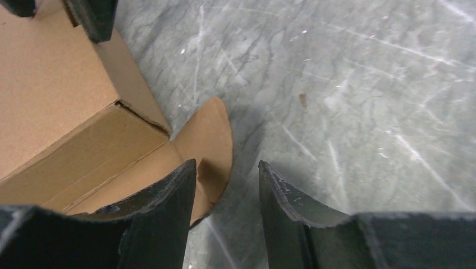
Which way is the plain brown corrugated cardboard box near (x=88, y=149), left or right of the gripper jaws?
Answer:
left
